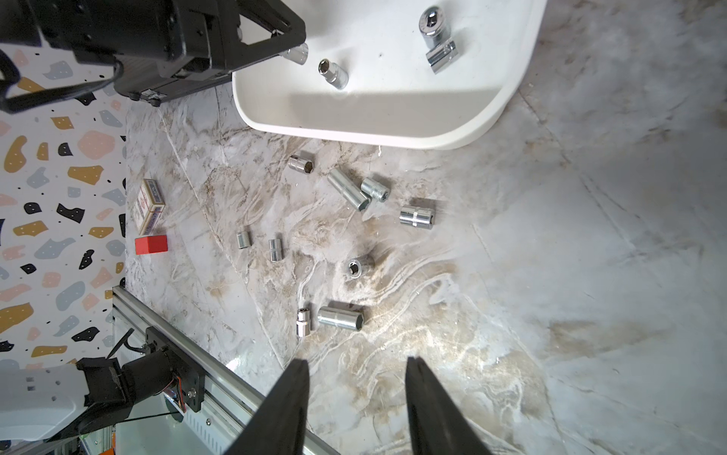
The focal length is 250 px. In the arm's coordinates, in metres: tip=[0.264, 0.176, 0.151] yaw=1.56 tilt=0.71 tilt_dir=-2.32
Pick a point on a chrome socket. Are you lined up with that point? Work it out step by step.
Chrome socket: pixel (417, 217)
Spot straight below the gripper: (449, 290)
Error right in the image ≈ -0.022 m
Error up in the image ≈ 0.057 m
Image right, in the arm's axes = (cos(yaw), sin(yaw)) = (cos(1.56), sin(1.56)) = (0.011, 1.000)
Image up, in the arm's axes = (-sin(yaw), cos(yaw)) = (-1.000, 0.011)
Move = error right × image right + error up × image up = -0.022 × (0.011, 1.000) + 0.057 × (-1.000, 0.011) = (-0.057, -0.021) m
Target = tip + move = (0.264, 0.176) + (-0.057, -0.021) = (0.207, 0.155) m
Distance to move = √((-0.057)² + (-0.021)²) = 0.061 m
Lined up (within 0.02 m)? 0.061 ≥ 0.02, so no
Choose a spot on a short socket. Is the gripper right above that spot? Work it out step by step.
Short socket: pixel (372, 187)
Spot straight below the gripper: (449, 290)
Error right in the image ≈ -0.065 m
Error up in the image ≈ 0.082 m
Image right, in the arm's axes = (cos(yaw), sin(yaw)) = (cos(1.56), sin(1.56)) = (0.011, 1.000)
Image up, in the arm's axes = (-sin(yaw), cos(yaw)) = (-1.000, 0.011)
Move = error right × image right + error up × image up = -0.065 × (0.011, 1.000) + 0.082 × (-1.000, 0.011) = (-0.083, -0.064) m
Target = tip + move = (0.264, 0.176) + (-0.083, -0.064) = (0.181, 0.112) m
Distance to move = √((-0.083)² + (-0.064)²) = 0.105 m
Lined up (within 0.02 m)? 0.105 ≥ 0.02, so no
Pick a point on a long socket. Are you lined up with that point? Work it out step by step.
Long socket: pixel (339, 179)
Spot straight below the gripper: (449, 290)
Error right in the image ≈ -0.100 m
Error up in the image ≈ 0.091 m
Image right, in the arm's axes = (cos(yaw), sin(yaw)) = (cos(1.56), sin(1.56)) = (0.011, 1.000)
Image up, in the arm's axes = (-sin(yaw), cos(yaw)) = (-1.000, 0.011)
Move = error right × image right + error up × image up = -0.100 × (0.011, 1.000) + 0.091 × (-1.000, 0.011) = (-0.092, -0.099) m
Target = tip + move = (0.264, 0.176) + (-0.092, -0.099) = (0.172, 0.077) m
Distance to move = √((-0.092)² + (-0.099)²) = 0.135 m
Lined up (within 0.02 m)? 0.135 ≥ 0.02, so no
